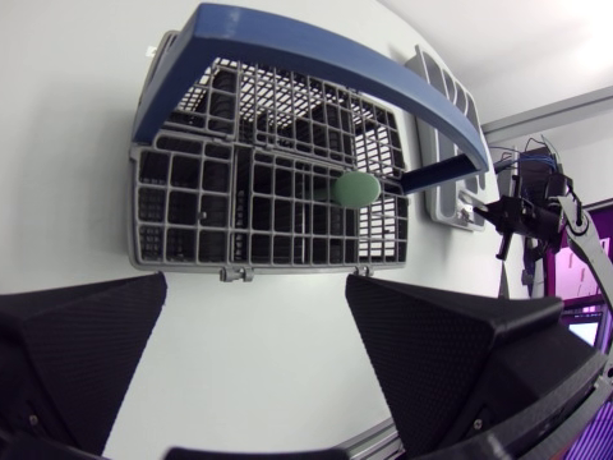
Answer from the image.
nearer the camera? the spot at pixel (325, 395) or the blue handle located at (332, 64)

the blue handle located at (332, 64)

Give me the depth of the spot at pixel (348, 449). (Unit: millimetres)

~345 mm

Is the spot at pixel (419, 156) or the spot at pixel (296, 267) the nearer one?

the spot at pixel (296, 267)

Length of the straight line joining the blue handle located at (332, 64) and the spot at pixel (325, 395), in millimetres?

~374 mm

If you measured from the camera, would the spot at pixel (245, 288) or the spot at pixel (373, 437) be closer?

the spot at pixel (245, 288)

Say whether the spot at pixel (448, 373) is located less than 100 mm from the camera that shot this. Write 1 for yes and 0 for no.

1

